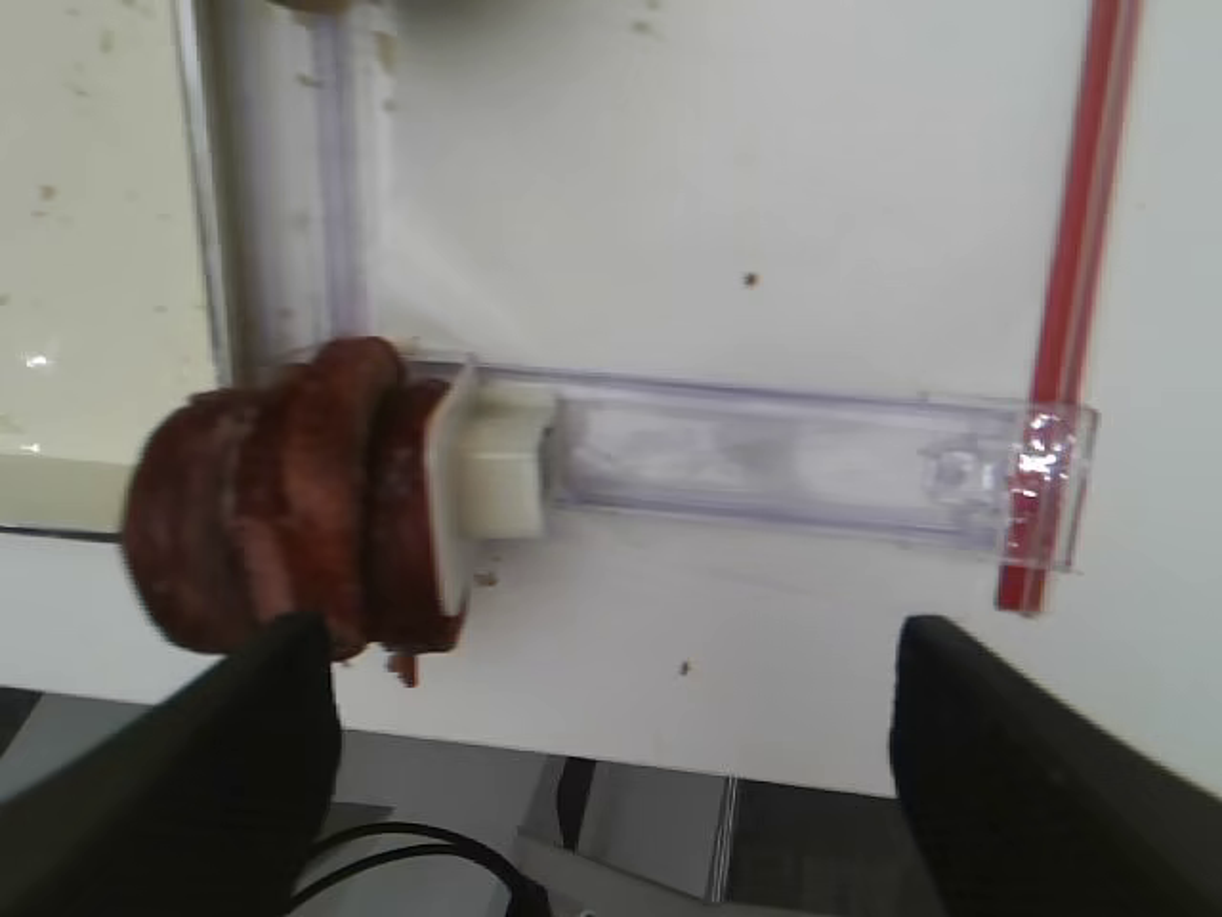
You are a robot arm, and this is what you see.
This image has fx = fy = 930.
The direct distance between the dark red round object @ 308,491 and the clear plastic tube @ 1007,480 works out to 155mm.
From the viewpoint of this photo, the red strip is 191mm away.
